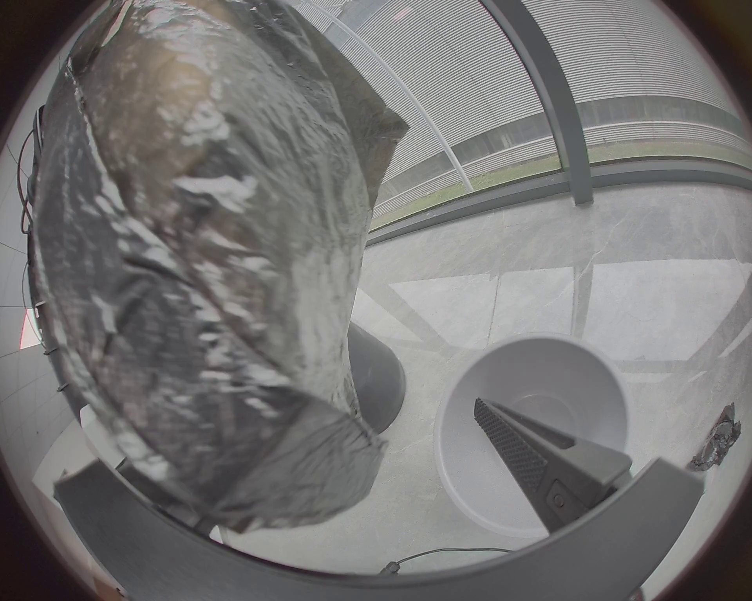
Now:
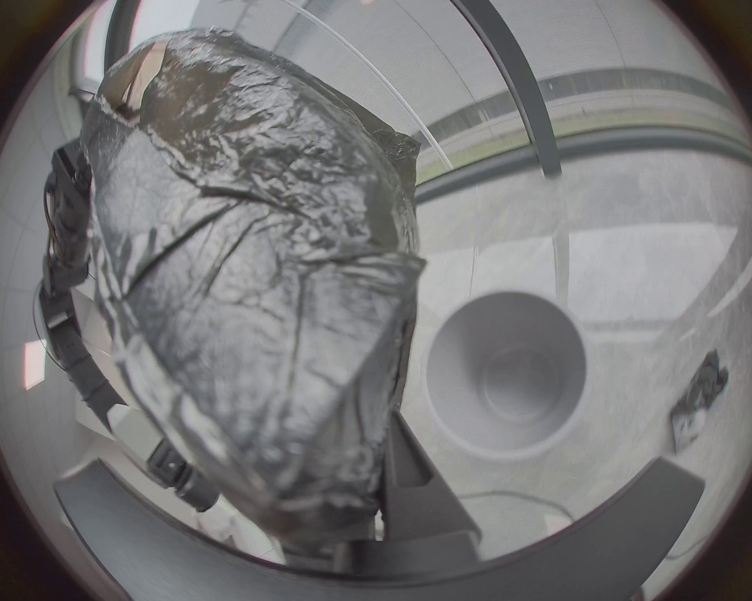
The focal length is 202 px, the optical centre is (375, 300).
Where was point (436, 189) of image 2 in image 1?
[459, 211]
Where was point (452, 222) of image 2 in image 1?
[475, 247]
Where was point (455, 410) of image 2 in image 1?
[470, 466]
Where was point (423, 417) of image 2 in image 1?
[428, 458]
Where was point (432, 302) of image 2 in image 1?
[448, 332]
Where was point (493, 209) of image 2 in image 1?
[520, 236]
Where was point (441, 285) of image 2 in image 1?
[460, 314]
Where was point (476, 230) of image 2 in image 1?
[500, 257]
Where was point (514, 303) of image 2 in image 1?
[553, 349]
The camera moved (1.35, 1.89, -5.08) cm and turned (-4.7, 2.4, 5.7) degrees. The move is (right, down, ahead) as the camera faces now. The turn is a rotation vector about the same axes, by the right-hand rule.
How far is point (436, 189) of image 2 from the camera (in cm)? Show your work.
In image 1: (459, 211)
Lens distortion: too large to triangulate
Estimated depth ≈ 81.7 cm
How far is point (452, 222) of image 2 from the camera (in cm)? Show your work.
In image 1: (475, 247)
Lens distortion: too large to triangulate
Estimated depth ≈ 72.2 cm
